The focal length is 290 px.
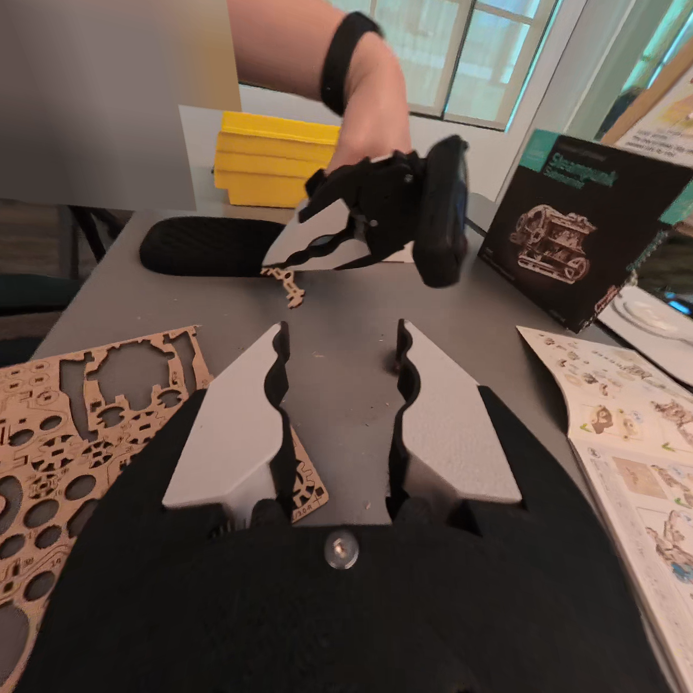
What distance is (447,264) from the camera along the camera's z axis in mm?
183

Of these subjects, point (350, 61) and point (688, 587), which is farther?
point (350, 61)

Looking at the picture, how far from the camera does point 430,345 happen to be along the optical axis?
112mm

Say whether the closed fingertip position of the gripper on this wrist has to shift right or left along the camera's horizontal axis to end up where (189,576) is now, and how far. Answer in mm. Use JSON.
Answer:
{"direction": "left", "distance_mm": 24}

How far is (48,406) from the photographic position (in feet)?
0.603

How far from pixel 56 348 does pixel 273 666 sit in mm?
286

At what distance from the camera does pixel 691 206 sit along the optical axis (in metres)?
0.249

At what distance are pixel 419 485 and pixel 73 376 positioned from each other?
0.834 ft

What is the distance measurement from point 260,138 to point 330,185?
292mm

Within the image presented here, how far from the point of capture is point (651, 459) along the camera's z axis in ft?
0.751

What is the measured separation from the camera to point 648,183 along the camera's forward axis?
0.880 feet

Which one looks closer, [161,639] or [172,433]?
[161,639]

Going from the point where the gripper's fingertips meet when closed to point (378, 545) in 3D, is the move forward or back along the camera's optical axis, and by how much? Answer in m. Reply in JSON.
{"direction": "back", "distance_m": 0.103}

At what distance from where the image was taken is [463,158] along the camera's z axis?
0.684 ft

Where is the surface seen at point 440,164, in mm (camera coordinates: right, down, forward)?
(66, -127, 203)

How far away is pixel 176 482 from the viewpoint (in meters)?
0.065

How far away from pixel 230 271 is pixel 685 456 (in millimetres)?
449

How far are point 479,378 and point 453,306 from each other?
116 millimetres

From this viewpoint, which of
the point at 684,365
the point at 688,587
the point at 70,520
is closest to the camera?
the point at 70,520

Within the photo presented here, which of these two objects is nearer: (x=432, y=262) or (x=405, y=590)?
(x=405, y=590)

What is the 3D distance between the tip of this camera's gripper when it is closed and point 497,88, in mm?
3652

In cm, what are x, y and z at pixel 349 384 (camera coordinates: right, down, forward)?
(0.3, 3.2, 24.2)

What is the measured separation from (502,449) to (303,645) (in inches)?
2.25

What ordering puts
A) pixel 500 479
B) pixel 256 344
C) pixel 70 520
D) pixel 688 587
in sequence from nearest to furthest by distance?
pixel 500 479 → pixel 256 344 → pixel 70 520 → pixel 688 587

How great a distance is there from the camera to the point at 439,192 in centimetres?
19.2

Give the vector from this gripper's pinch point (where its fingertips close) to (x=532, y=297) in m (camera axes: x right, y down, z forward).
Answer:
(0.254, -0.053, 0.240)

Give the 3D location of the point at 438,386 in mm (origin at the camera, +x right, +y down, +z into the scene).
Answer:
(29, 13, 92)
